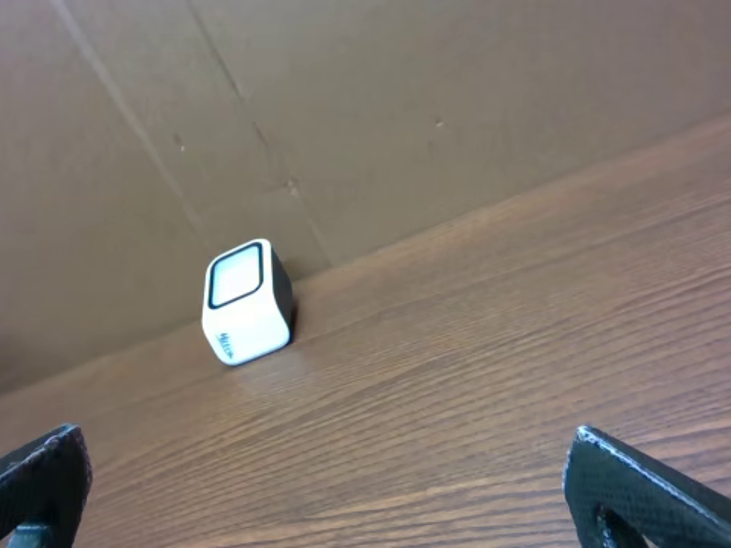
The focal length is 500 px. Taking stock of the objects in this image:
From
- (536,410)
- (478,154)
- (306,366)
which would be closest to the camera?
(536,410)

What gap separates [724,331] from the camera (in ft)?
1.044

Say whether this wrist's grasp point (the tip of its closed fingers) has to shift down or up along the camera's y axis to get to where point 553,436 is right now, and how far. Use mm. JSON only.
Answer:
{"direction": "down", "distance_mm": 62}

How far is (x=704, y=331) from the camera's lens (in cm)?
32.4

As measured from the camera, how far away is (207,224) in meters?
0.655

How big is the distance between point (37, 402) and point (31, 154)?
1.219 feet

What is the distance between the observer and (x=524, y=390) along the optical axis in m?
0.343

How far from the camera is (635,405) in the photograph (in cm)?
29.8

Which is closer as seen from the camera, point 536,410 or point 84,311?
point 536,410

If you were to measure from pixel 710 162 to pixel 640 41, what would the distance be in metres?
0.148

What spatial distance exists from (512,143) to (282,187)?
0.281 meters

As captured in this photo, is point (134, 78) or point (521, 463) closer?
point (521, 463)

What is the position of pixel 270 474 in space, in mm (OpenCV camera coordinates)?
(-74, 154, 375)

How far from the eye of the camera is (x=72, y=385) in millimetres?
708

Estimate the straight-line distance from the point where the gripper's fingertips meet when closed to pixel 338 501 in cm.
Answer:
25.9

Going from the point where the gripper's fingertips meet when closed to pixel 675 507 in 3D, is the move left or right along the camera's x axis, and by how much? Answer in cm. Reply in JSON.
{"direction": "right", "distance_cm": 5.0}

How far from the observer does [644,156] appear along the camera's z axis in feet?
1.805

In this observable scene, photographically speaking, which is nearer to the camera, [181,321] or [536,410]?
[536,410]

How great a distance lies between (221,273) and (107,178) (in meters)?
0.222

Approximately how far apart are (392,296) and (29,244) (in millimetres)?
553

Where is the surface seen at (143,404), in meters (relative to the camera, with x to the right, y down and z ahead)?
(-0.260, 0.153, 0.557)

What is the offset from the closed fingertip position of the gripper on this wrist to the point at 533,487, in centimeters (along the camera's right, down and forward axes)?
(10.0, 8.3, 18.5)

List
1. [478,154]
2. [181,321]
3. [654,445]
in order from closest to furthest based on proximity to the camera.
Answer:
[654,445] < [478,154] < [181,321]

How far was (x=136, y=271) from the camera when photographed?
0.698 meters

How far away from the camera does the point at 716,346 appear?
0.311 meters

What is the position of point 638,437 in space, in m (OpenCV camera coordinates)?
(0.148, 0.089, 0.281)

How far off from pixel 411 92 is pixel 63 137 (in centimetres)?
44.5
